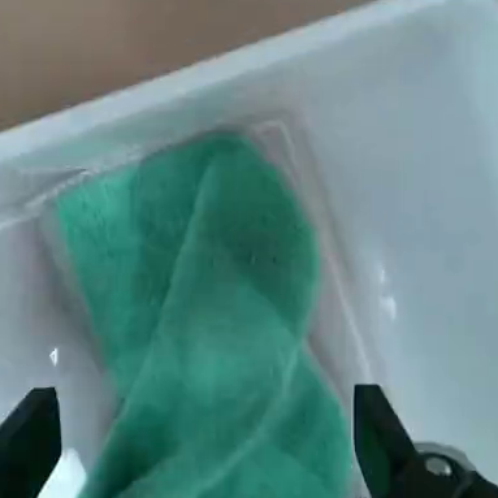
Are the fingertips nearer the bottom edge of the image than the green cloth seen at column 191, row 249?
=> yes
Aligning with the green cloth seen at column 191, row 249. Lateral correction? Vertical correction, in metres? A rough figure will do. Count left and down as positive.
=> [0.01, -0.04]
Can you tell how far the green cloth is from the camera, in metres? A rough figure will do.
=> 0.17
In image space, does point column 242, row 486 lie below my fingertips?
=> yes
